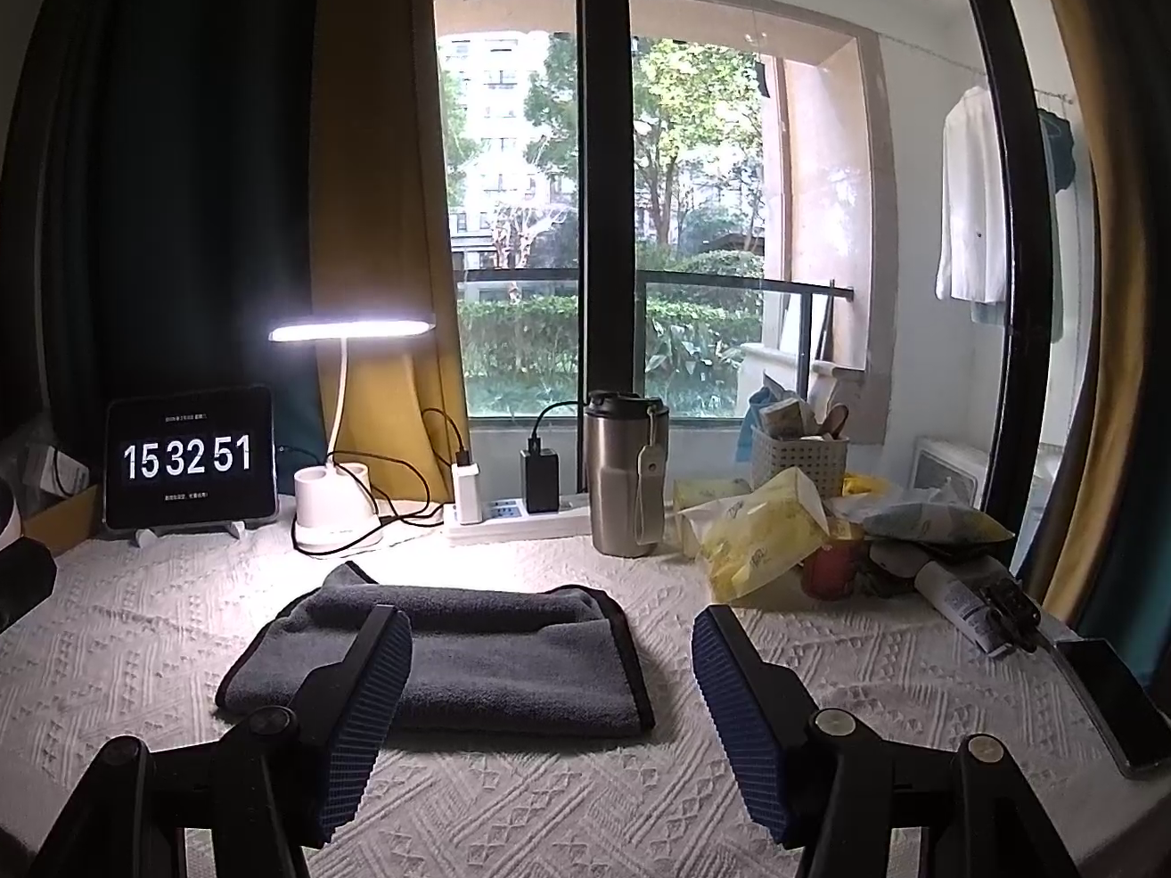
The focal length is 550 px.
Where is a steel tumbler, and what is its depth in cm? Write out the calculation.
Location: (626, 474)
Endpoints: (626, 396), (626, 557)
Span in pixels = 557 - 396 = 161 px
Real span ≈ 16.8 cm
Distance = focal length * real span / span in pixels = 550 * 16.8 / 161 = 57.4 cm
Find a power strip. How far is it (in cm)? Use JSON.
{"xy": [515, 510], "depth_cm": 64.0}
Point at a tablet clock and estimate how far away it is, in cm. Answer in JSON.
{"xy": [190, 458], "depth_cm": 59.4}
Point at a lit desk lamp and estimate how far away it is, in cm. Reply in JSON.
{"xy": [350, 332], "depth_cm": 47.4}
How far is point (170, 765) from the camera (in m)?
0.063
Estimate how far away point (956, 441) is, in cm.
206.1
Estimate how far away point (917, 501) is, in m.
0.454
